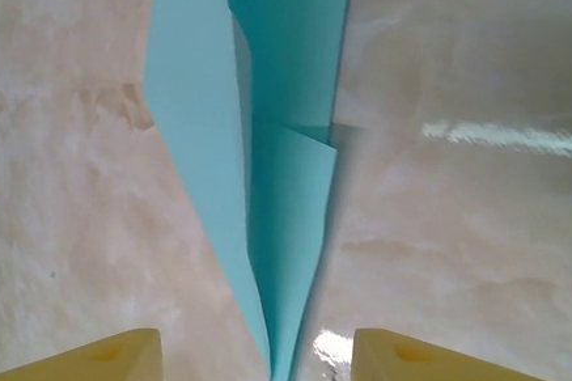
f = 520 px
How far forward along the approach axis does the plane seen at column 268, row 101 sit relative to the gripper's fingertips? 99 mm.
